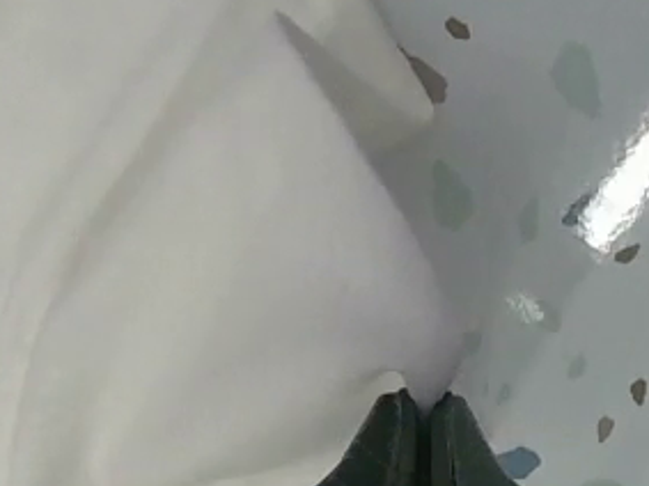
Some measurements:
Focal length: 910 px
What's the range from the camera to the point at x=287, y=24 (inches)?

10.0 inches.

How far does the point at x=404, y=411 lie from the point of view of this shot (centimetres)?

13.2 centimetres.

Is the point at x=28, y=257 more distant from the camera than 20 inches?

No.

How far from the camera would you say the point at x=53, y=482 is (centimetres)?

30.4 centimetres.

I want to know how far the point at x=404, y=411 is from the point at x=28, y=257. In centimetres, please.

18.8 centimetres.

